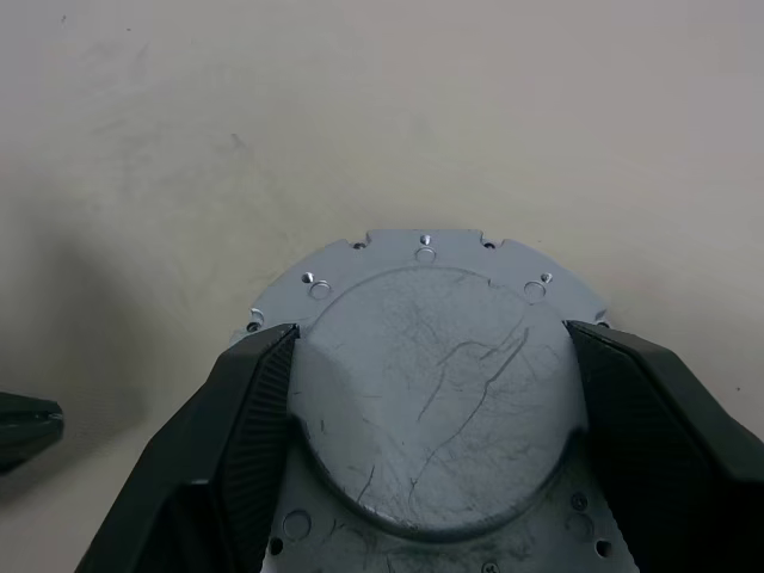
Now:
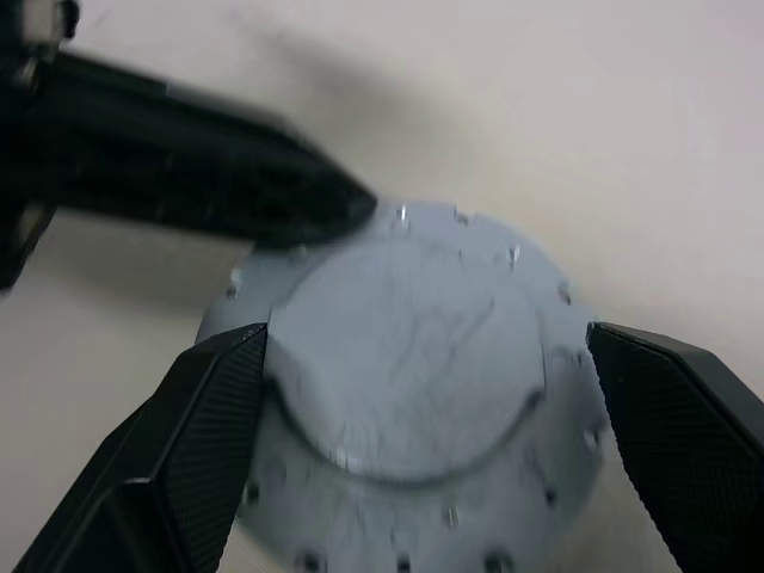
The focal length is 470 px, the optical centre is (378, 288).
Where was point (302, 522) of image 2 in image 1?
out of view
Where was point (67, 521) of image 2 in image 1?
on the gripper
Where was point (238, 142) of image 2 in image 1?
moved
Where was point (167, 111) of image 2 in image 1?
moved
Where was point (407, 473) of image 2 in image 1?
moved
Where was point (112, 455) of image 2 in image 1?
on the gripper
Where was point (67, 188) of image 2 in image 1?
moved
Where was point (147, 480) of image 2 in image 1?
on the gripper
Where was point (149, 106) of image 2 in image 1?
moved
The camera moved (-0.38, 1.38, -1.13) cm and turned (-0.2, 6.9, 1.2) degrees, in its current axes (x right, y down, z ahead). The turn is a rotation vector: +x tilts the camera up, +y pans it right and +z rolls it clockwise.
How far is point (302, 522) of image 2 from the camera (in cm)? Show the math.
Match in image 1: out of view, so can't triangulate
Estimated depth ~ 8.2 cm
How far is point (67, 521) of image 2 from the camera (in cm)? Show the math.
Match in image 1: it moves with the camera, so can't triangulate
Estimated depth ~ 5.3 cm
